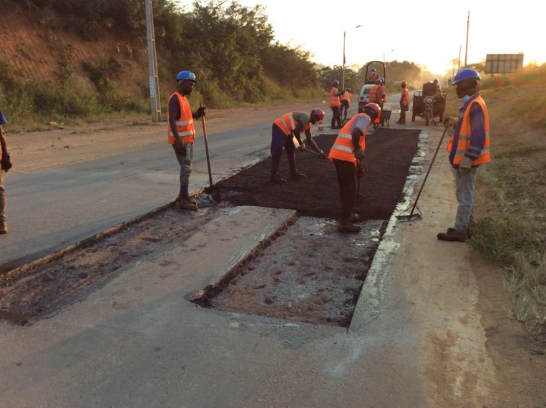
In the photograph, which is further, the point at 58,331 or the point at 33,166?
the point at 33,166

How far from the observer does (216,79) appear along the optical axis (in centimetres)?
3347

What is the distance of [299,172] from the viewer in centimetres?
913

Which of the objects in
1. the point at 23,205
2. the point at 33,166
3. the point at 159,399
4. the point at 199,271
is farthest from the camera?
the point at 33,166

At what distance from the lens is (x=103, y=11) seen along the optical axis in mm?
25751

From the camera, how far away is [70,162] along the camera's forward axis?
10.5 metres

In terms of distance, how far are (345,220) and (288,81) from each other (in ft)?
146

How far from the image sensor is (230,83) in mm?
35504

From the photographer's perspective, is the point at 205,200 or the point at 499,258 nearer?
the point at 499,258

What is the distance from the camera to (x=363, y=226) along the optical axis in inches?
241

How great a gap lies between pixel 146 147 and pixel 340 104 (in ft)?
27.9

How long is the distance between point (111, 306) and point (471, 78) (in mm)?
4278

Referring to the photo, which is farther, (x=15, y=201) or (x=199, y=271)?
(x=15, y=201)

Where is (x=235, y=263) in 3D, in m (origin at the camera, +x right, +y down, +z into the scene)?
(-0.36, 0.58, 4.67)

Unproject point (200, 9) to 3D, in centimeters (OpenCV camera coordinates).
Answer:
(-514, -1368, 3363)

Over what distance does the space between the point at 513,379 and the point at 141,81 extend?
2703 centimetres

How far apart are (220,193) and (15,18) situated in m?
19.8

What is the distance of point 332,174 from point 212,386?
263 inches

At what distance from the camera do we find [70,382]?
9.20ft

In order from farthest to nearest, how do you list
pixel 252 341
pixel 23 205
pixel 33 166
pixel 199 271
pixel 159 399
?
pixel 33 166
pixel 23 205
pixel 199 271
pixel 252 341
pixel 159 399

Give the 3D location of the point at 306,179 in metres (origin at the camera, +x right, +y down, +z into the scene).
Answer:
(0.61, -0.45, 8.66)

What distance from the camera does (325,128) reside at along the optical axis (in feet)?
58.1

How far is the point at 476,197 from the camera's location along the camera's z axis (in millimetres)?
7530
